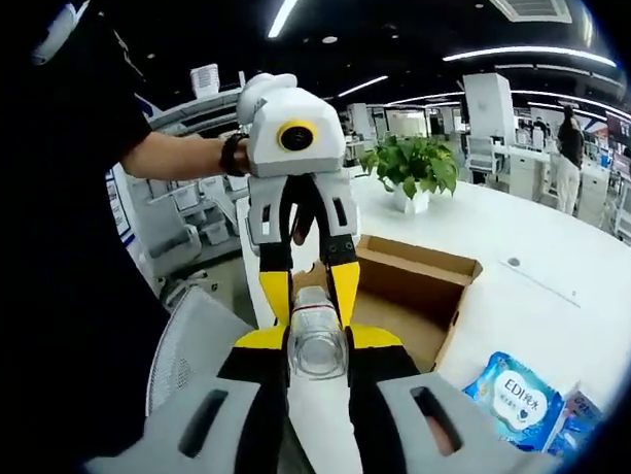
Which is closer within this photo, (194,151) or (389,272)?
(194,151)

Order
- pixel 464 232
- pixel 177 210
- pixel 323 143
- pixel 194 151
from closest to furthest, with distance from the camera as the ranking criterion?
pixel 323 143 → pixel 194 151 → pixel 464 232 → pixel 177 210

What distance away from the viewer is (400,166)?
659 mm

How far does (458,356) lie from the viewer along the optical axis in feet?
0.830

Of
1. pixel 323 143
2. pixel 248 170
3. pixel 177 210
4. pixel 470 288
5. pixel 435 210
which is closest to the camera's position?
pixel 323 143

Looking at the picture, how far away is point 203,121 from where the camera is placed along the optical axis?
278.6 cm

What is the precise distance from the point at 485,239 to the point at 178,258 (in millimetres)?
2168

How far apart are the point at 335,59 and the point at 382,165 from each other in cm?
411.0

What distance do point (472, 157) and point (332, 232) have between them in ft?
11.087

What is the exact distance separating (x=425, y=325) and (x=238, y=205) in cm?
140.9

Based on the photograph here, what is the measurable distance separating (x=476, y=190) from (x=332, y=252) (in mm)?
1083

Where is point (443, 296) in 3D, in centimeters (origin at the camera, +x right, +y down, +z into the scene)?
(21.7, 10.2, 31.5)

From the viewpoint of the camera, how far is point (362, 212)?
2.846ft

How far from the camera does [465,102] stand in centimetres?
363.7

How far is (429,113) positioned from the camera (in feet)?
15.648

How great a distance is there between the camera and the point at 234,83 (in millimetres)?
3274

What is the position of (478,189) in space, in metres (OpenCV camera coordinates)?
(0.828, -0.238, 0.859)

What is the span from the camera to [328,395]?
0.261 meters

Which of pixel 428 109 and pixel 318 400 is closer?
pixel 318 400

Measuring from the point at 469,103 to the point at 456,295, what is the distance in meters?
5.602

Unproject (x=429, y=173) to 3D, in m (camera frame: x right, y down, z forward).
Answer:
(0.382, -0.210, 0.633)

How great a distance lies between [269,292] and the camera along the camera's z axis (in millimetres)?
144

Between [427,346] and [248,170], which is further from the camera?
[427,346]
